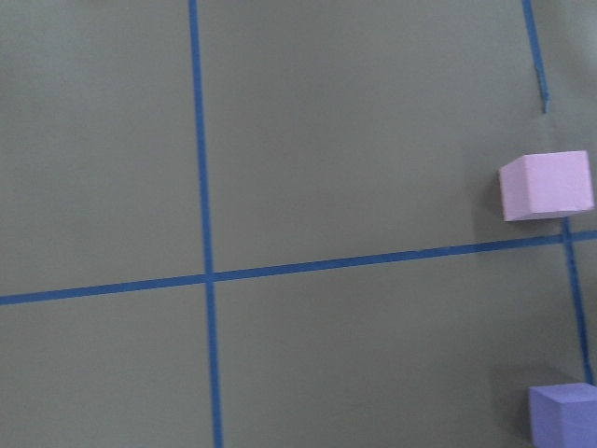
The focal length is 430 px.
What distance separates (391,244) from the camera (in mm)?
480

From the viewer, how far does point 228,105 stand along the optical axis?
0.50 meters

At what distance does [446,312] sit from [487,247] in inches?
3.32

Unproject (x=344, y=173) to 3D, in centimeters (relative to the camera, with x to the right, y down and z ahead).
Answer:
(5.2, -6.0, 49.1)

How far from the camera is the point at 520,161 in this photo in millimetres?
439

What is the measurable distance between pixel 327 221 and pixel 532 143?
24.8cm

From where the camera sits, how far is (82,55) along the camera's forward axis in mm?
516

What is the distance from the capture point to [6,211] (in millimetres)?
495

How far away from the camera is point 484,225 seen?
480 millimetres

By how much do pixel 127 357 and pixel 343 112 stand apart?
36.4cm

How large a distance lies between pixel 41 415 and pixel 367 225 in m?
0.41

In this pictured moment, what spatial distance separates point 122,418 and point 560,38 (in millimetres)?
653

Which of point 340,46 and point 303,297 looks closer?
point 303,297

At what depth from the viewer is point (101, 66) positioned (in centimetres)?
51.4

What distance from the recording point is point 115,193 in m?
0.49

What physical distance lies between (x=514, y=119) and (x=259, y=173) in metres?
0.30

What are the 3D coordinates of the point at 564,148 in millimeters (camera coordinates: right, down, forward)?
(300, -88, 488)

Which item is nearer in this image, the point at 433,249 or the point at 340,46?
the point at 433,249

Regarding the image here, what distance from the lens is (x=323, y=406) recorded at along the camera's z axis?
1.512 feet

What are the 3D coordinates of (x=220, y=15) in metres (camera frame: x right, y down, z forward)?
(-0.094, -0.253, 0.519)
